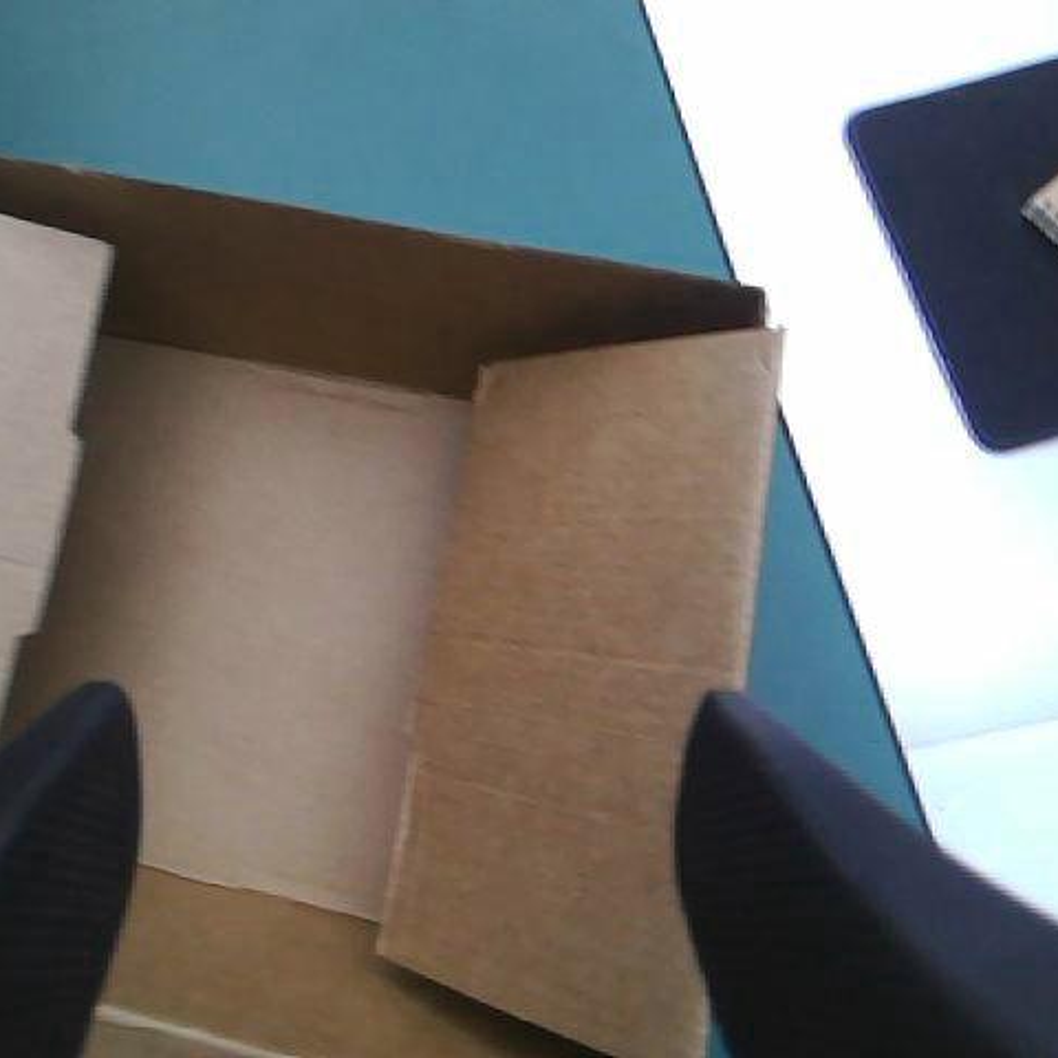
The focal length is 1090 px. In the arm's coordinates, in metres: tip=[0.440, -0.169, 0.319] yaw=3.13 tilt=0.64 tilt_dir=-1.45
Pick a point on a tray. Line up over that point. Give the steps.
Tray: pixel (984, 261)
Going straight down, the gripper lands at: (466, 777)
Gap right in the picture ≈ 0.206 m
Gap up in the picture ≈ 0.205 m
Picture right, in the arm's axes = (cos(yaw), sin(yaw)) = (cos(3.13), sin(3.13)) = (-1.000, 0.012)
Picture up, in the arm's axes = (-sin(yaw), cos(yaw)) = (-0.012, -1.000)
Move = gap right * picture right + gap up * picture up = 0.206 * (-1.000, 0.012) + 0.205 * (-0.012, -1.000) = (-0.208, -0.203) m
Target = tip + move = (0.440, -0.169) + (-0.208, -0.203) = (0.232, -0.372) m
Length of the move = sqrt((-0.208)^2 + (-0.203)^2) = 0.291 m
Lined up before the move (within 0.02 m)? 0.291 >= 0.02, so no
